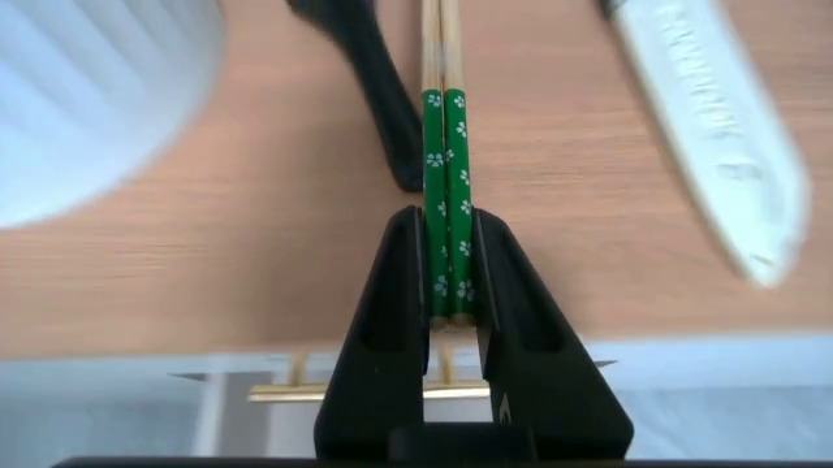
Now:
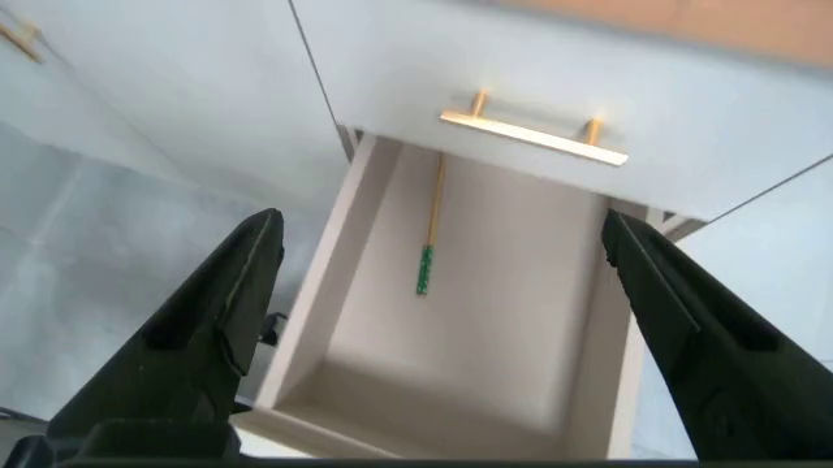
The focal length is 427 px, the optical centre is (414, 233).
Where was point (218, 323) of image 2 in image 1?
on the gripper
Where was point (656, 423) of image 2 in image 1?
out of view
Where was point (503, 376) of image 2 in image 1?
out of view
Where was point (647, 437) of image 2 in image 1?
out of view
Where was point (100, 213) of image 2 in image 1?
out of view
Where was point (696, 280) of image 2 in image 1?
on the gripper
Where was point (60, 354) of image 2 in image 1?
out of view
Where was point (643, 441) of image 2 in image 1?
out of view
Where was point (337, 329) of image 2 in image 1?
out of view
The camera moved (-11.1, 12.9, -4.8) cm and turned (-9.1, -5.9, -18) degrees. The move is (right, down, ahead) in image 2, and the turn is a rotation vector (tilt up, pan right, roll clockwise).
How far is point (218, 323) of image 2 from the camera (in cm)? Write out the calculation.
Same point in image 1: it moves with the camera, so can't triangulate
Estimated depth ≈ 8.8 cm
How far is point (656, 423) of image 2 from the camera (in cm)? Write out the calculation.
Same point in image 1: out of view, so can't triangulate
Estimated depth ≈ 78.7 cm
